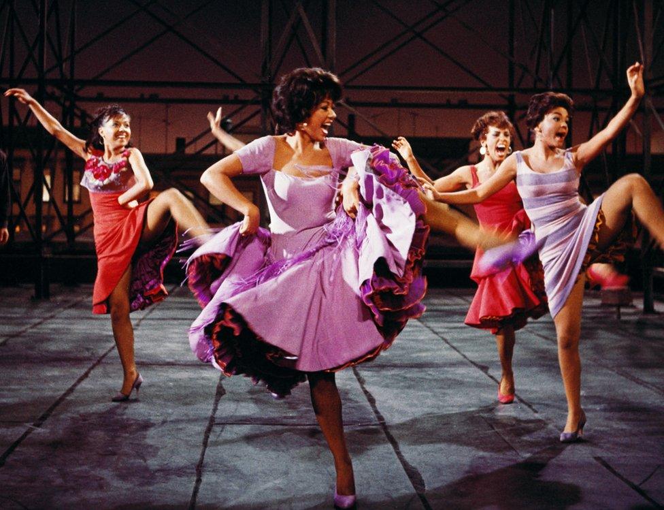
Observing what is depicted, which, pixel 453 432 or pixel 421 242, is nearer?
pixel 421 242

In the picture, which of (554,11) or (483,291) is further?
(554,11)

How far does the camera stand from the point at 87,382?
474cm

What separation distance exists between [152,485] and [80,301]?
661 centimetres

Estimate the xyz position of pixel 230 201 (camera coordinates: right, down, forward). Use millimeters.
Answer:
(-363, -193, 2953)

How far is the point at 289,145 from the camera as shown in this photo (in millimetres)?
3049

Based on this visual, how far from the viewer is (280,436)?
360 cm

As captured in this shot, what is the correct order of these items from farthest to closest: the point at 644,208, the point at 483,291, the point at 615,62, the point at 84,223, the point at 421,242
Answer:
the point at 84,223
the point at 615,62
the point at 483,291
the point at 644,208
the point at 421,242

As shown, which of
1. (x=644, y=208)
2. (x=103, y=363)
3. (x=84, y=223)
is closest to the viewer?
(x=644, y=208)

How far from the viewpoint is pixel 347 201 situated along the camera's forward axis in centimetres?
278

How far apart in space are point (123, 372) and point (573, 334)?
2.59 m

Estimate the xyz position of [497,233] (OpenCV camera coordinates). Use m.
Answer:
(0.89, -0.12, 4.39)

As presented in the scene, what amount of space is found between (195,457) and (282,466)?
14.7 inches

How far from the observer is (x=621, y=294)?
8.23 m

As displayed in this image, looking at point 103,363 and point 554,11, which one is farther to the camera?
point 554,11

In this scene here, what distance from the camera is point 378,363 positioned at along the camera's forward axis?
5496 millimetres

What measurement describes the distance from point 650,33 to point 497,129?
4.74 meters

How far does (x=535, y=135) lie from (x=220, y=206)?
2934cm

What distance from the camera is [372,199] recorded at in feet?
9.05

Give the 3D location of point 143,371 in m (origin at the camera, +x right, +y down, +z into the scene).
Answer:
(-1.18, 0.73, 5.14)

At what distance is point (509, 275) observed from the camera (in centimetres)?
430

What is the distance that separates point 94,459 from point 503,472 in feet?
5.20

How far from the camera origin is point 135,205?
451 cm
